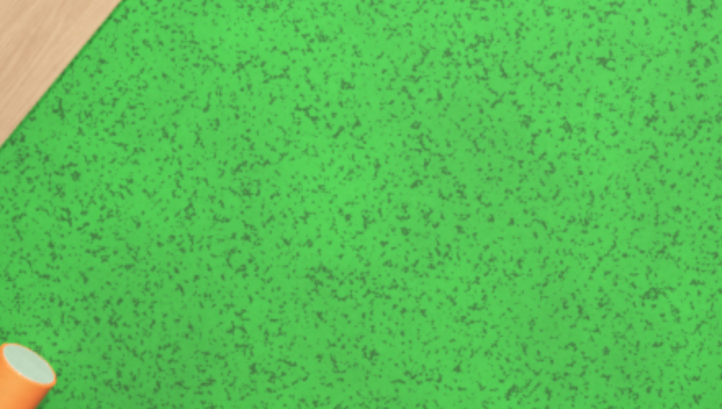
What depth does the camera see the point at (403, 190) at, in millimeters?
approx. 370 millimeters

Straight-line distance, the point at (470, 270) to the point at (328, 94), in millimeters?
approx. 74 millimeters

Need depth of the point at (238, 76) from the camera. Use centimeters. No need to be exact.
approx. 37 centimeters

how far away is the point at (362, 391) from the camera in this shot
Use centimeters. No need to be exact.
approx. 38 centimeters

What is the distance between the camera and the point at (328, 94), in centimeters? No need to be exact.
approx. 37 centimeters

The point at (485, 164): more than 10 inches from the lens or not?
yes

